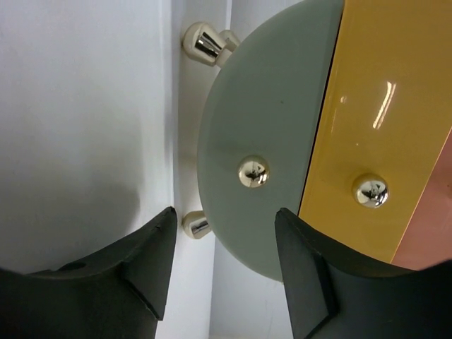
1. Do you know how wide the round metal knob at (x=371, y=191) is, in cm? Use a full sentence.
To grasp the round metal knob at (x=371, y=191), the gripper must open about 2.2 centimetres.
2. Compute the depth of the round metal knob at (x=371, y=191) in camera coordinates. Report lengths in cm. Use a full sentence.
The round metal knob at (x=371, y=191) sits 18.0 centimetres from the camera.
